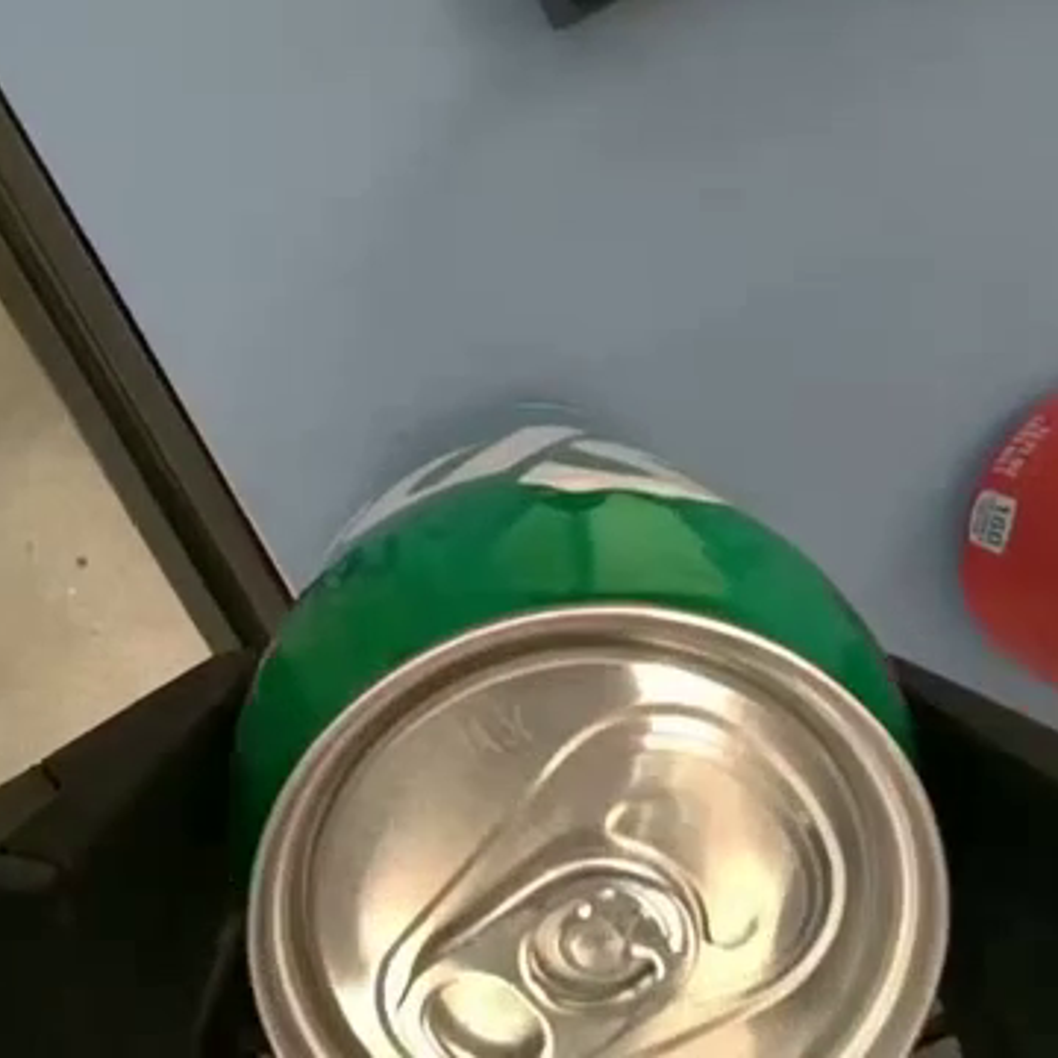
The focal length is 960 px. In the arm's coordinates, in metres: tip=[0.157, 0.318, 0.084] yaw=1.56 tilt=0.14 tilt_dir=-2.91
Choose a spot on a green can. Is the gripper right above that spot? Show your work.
Green can: pixel (598, 853)
Where the gripper would land: (571, 695)
Gap right in the image: about -0.001 m
Gap up in the image: about 0.003 m
Image right, in the arm's axes = (cos(yaw), sin(yaw)) = (cos(1.56), sin(1.56)) = (0.011, 1.000)
Image up, in the arm's axes = (-sin(yaw), cos(yaw)) = (-1.000, 0.011)
Move = gap right * image right + gap up * image up = -0.001 * (0.011, 1.000) + 0.003 * (-1.000, 0.011) = (-0.003, -0.001) m
New position = tip + move = (0.157, 0.318) + (-0.003, -0.001) = (0.154, 0.317) m
Length of the move = sqrt((-0.003)^2 + (-0.001)^2) = 0.003 m
Lined up (within 0.02 m)? 0.003 < 0.02, so yes
